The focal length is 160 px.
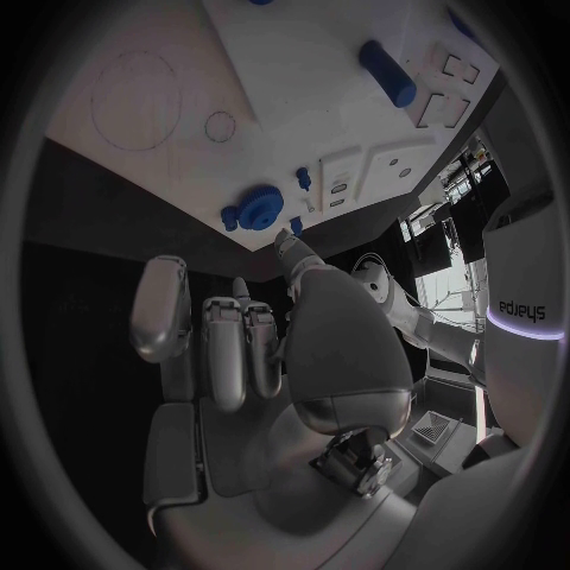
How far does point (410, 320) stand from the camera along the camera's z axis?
40.4cm

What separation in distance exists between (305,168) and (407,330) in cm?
51.9

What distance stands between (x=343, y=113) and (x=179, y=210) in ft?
0.619

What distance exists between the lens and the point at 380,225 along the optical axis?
18.15 inches

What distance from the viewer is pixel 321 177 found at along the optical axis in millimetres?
176

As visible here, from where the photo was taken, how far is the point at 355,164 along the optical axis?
15.8 cm

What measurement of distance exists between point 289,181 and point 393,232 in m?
1.629

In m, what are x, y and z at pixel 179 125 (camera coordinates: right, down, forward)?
(-0.070, -0.088, 0.076)

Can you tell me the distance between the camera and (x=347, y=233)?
44.8 centimetres

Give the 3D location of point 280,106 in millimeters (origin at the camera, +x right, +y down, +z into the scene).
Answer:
(0, -94, 80)

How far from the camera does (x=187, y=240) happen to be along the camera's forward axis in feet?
0.724

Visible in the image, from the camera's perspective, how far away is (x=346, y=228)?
405mm

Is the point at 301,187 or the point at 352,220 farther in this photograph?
the point at 352,220

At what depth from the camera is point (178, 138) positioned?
8.4 cm

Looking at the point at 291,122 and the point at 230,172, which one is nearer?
the point at 291,122

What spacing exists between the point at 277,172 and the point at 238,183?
4.3 centimetres

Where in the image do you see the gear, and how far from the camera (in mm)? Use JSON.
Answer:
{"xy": [260, 206], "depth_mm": 183}

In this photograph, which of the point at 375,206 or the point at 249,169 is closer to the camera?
the point at 249,169
